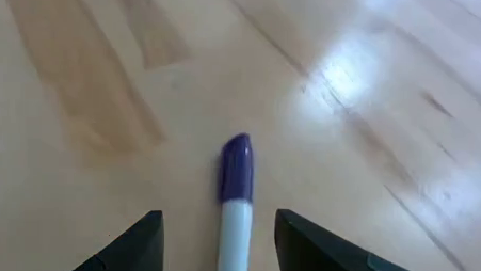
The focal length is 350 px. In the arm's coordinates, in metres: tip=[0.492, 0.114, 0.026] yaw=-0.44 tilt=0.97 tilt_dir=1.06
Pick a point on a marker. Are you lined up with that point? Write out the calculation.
Marker: pixel (229, 245)
Where the gripper would land if lowered vertically: (210, 267)
Offset right in the image ≈ 0.006 m
Offset up in the image ≈ 0.007 m
Image right, in the arm's axes = (cos(yaw), sin(yaw)) = (cos(-0.44), sin(-0.44)) = (0.905, -0.426)
Image up, in the arm's axes = (-sin(yaw), cos(yaw)) = (0.426, 0.905)
Move = offset right · image right + offset up · image up = 0.006 · (0.905, -0.426) + 0.007 · (0.426, 0.905) = (0.008, 0.004) m
New position = tip + move = (0.492, 0.114) + (0.008, 0.004) = (0.500, 0.118) m
Length of the move = √(0.008² + 0.004²) = 0.009 m
Lined up (within 0.02 m)? 0.009 < 0.02, so yes
